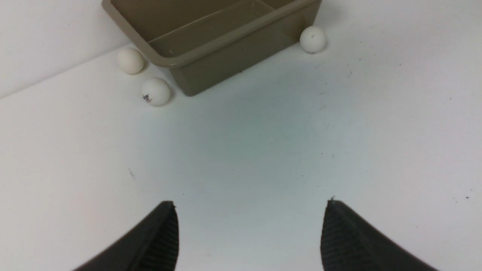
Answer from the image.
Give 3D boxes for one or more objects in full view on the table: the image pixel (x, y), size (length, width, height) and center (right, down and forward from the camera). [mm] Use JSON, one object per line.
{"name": "white ball", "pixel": [156, 92], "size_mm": [37, 22, 39], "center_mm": [-117, -57, 480]}

